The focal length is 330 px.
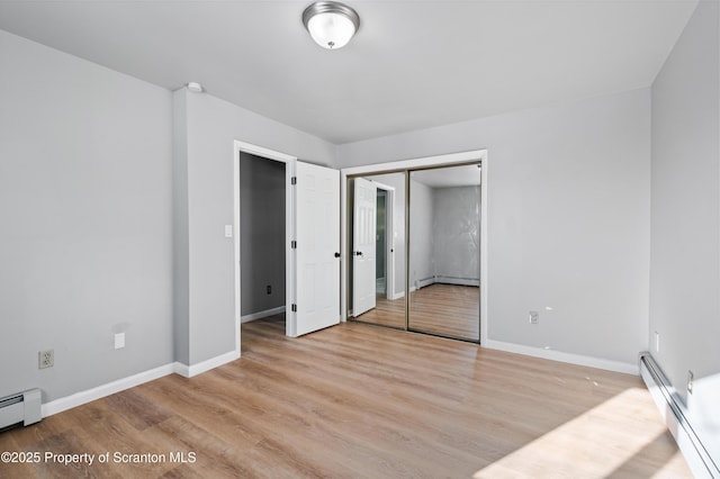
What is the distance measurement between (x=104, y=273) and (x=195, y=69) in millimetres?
1714

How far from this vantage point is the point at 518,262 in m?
3.42

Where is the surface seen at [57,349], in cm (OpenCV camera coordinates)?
(-210, 76, 231)

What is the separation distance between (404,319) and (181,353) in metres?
2.59

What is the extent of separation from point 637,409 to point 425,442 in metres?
1.58

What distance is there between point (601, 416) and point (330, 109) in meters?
3.38

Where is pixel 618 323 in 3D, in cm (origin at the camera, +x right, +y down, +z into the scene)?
(230, 75, 296)

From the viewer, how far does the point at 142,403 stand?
2424 mm

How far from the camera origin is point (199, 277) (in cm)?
297

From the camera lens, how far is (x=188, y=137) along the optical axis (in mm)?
2863

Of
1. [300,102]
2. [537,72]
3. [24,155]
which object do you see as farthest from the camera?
[300,102]

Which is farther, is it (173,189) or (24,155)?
(173,189)

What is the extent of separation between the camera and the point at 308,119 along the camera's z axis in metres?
3.70

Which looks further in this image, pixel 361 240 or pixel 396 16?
pixel 361 240

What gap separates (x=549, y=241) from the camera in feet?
10.7

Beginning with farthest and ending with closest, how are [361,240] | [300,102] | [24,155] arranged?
[361,240]
[300,102]
[24,155]

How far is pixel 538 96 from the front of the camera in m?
3.03

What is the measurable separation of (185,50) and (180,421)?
251 cm

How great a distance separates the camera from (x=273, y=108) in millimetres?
3365

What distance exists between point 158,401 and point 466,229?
3.42m

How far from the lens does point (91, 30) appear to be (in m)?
2.08

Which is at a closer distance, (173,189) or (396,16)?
(396,16)

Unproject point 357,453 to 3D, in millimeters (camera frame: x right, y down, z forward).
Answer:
(-16, 1206, 1870)
